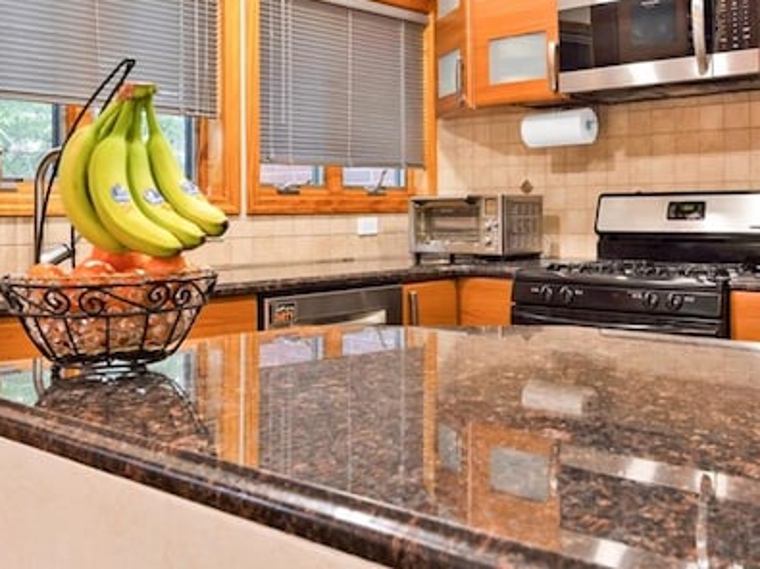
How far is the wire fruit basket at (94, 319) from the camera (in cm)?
103.8
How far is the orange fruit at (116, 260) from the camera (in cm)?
109.5
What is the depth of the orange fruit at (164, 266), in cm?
109.6
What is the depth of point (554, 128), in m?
3.805
